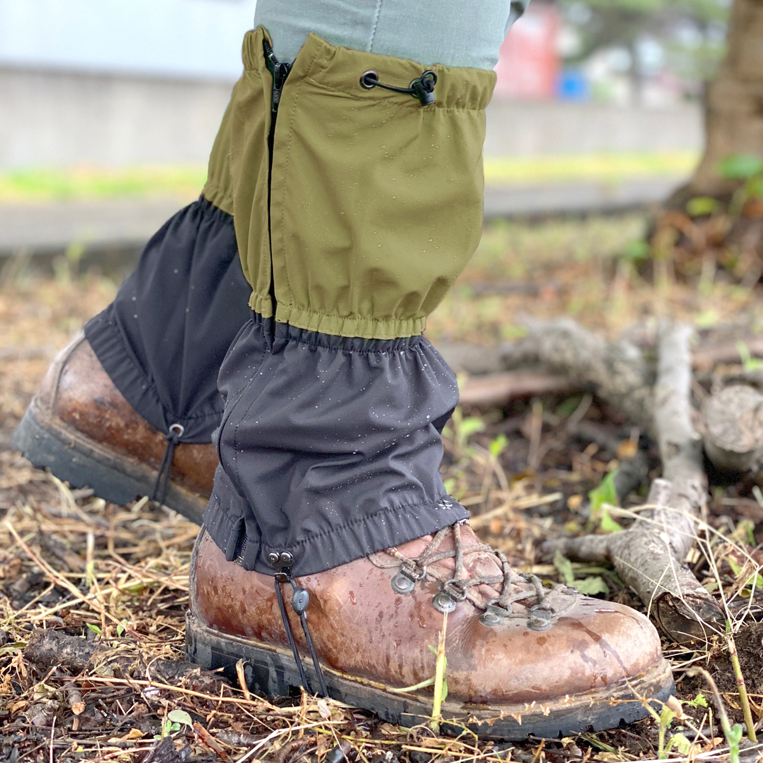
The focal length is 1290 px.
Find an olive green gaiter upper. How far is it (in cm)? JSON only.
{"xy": [352, 187], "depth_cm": 74.9}
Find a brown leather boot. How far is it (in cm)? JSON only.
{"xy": [400, 632], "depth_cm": 77.9}
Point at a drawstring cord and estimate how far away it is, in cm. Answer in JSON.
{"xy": [301, 613], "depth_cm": 79.2}
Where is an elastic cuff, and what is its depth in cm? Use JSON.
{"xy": [327, 540], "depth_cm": 79.0}
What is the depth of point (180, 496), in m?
0.96
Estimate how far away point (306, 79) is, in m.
0.74
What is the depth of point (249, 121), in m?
0.79
